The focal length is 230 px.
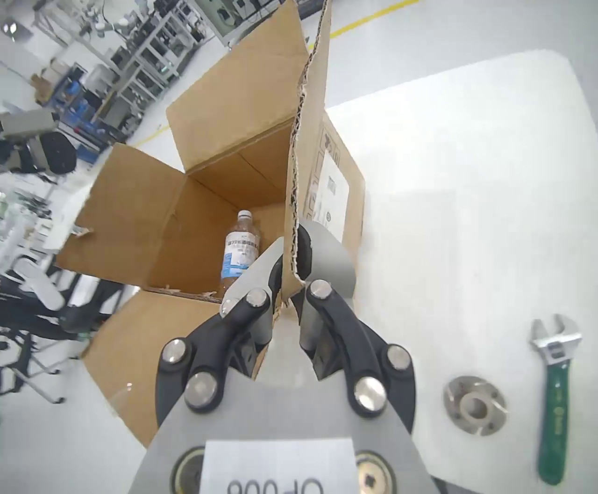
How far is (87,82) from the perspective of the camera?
3559 millimetres

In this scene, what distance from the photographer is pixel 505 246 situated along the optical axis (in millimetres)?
248

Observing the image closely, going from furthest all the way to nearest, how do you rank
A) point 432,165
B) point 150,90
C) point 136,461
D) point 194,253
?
1. point 150,90
2. point 136,461
3. point 194,253
4. point 432,165

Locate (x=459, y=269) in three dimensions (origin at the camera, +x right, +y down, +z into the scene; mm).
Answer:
(212, 38, 268)

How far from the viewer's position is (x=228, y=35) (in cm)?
282.5

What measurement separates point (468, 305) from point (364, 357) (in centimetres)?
26.7

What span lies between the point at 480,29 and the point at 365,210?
1.65 m

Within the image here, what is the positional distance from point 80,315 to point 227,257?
2040 millimetres

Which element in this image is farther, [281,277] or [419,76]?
[419,76]

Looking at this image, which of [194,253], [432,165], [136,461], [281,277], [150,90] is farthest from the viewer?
[150,90]

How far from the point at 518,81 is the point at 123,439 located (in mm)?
2330

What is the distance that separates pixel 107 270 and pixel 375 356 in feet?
1.22

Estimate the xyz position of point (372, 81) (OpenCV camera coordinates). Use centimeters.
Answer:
(53.6, -102.7, 140.6)

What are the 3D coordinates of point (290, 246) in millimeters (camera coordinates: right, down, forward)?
(0, 4, 107)

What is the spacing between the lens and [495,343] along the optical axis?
22.3 cm

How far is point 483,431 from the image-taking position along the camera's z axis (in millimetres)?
200

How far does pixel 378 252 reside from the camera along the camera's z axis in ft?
1.09

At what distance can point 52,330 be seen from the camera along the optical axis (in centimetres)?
175.7

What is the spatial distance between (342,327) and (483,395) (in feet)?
0.88

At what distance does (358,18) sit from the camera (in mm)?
1761

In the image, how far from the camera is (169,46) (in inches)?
147.01

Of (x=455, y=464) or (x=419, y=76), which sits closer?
(x=455, y=464)

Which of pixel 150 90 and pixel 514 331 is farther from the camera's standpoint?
pixel 150 90
